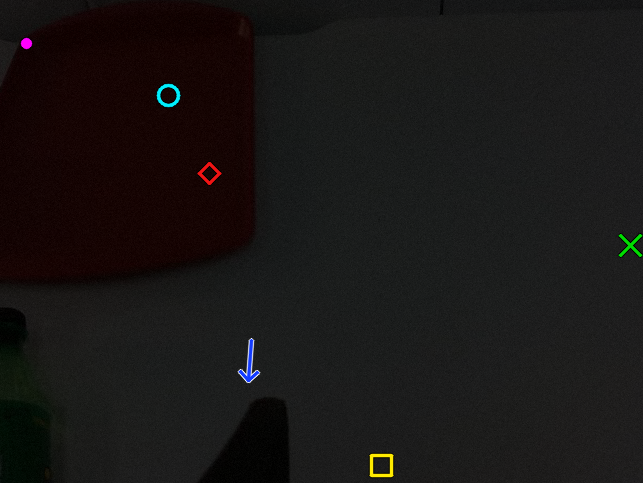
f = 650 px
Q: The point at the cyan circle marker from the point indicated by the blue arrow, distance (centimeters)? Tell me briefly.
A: Around 34.2 cm.
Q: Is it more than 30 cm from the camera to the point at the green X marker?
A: yes
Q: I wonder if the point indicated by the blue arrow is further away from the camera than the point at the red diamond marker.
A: no
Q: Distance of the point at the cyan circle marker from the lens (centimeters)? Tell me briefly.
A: Depth: 65.7 cm.
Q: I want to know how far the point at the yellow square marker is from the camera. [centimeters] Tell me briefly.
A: About 39.4 cm.
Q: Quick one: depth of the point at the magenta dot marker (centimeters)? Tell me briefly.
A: About 70.1 cm.
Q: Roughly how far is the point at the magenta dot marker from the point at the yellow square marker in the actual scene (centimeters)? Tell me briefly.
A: Straight line: 58.2 cm.
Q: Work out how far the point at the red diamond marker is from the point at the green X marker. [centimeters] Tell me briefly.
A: Approximately 34.8 cm.
